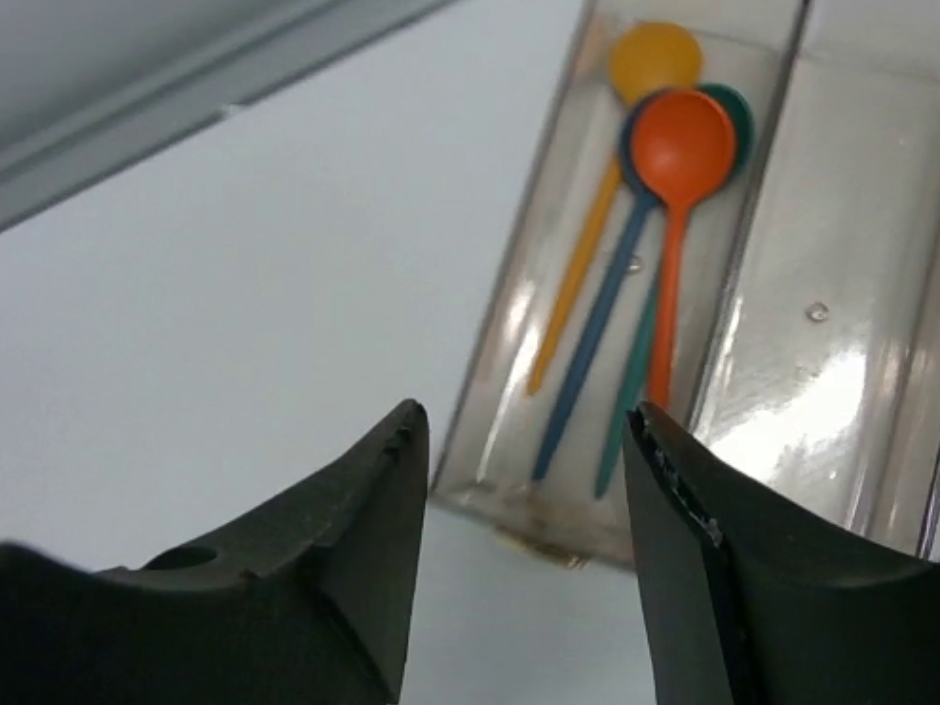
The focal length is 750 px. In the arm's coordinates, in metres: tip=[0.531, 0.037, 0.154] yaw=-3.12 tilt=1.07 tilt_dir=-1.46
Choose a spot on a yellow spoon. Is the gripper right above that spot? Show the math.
Yellow spoon: at (654, 57)
Going straight down, the gripper lands at: (596, 444)
Gap right in the picture ≈ 0.030 m
Gap up in the picture ≈ 0.161 m
Picture right, in the arm's axes = (cos(yaw), sin(yaw)) = (cos(-3.12), sin(-3.12)) = (-1.000, -0.022)
Picture up, in the arm's axes = (-sin(yaw), cos(yaw)) = (0.022, -1.000)
Move = gap right * picture right + gap up * picture up = 0.030 * (-1.000, -0.022) + 0.161 * (0.022, -1.000) = (-0.026, -0.162) m
New position = tip + move = (0.531, 0.037) + (-0.026, -0.162) = (0.505, -0.125) m
Length of the move = sqrt((-0.026)^2 + (-0.162)^2) = 0.164 m
Lined up (within 0.02 m)? 0.164 >= 0.02, so no
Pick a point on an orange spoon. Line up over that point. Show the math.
Orange spoon: at (684, 139)
Going straight down, the gripper lands at: (596, 444)
Gap right in the picture ≈ 0.041 m
Gap up in the picture ≈ 0.118 m
Picture right, in the arm's axes = (cos(yaw), sin(yaw)) = (cos(-3.12), sin(-3.12)) = (-1.000, -0.022)
Picture up, in the arm's axes = (-sin(yaw), cos(yaw)) = (0.022, -1.000)
Move = gap right * picture right + gap up * picture up = 0.041 * (-1.000, -0.022) + 0.118 * (0.022, -1.000) = (-0.038, -0.119) m
New position = tip + move = (0.531, 0.037) + (-0.038, -0.119) = (0.493, -0.082) m
Length of the move = sqrt((-0.038)^2 + (-0.119)^2) = 0.125 m
Lined up before moving (within 0.02 m)? 0.125 >= 0.02, so no
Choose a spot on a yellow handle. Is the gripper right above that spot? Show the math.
Yellow handle: at (599, 209)
Going straight down, the gripper lands at: (596, 444)
Gap right in the picture ≈ 0.004 m
Gap up in the picture ≈ 0.098 m
Picture right, in the arm's axes = (cos(yaw), sin(yaw)) = (cos(-3.12), sin(-3.12)) = (-1.000, -0.022)
Picture up, in the arm's axes = (-sin(yaw), cos(yaw)) = (0.022, -1.000)
Move = gap right * picture right + gap up * picture up = 0.004 * (-1.000, -0.022) + 0.098 * (0.022, -1.000) = (-0.002, -0.098) m
New position = tip + move = (0.531, 0.037) + (-0.002, -0.098) = (0.529, -0.061) m
Length of the move = sqrt((-0.002)^2 + (-0.098)^2) = 0.098 m
Lined up (within 0.02 m)? 0.098 >= 0.02, so no
